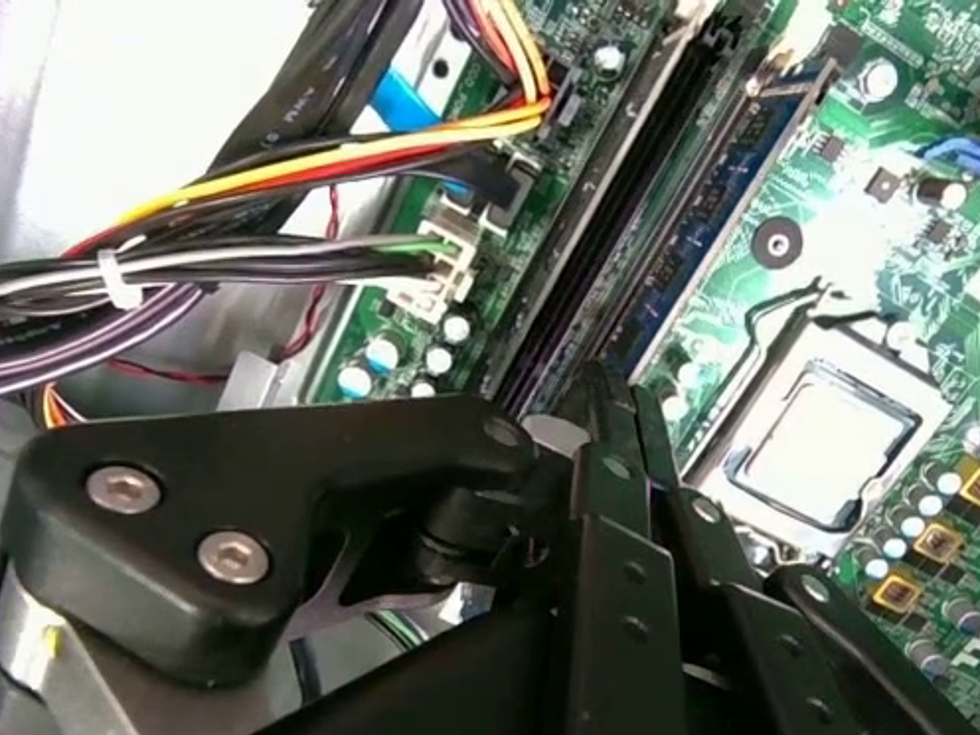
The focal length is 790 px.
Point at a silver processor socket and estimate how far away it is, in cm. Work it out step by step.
Position in the image: (832, 419)
Edges: (744, 523), (880, 348)
Apparent size = √((880 − 744)² + (523 − 348)²) = 222 px
Physical size ≈ 5.5 cm
Depth = focal length × physical size / apparent size = 790 × 5.5 / 222 = 19.6 cm
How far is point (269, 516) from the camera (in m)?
0.081
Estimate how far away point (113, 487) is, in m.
0.075
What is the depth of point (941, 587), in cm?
22.3
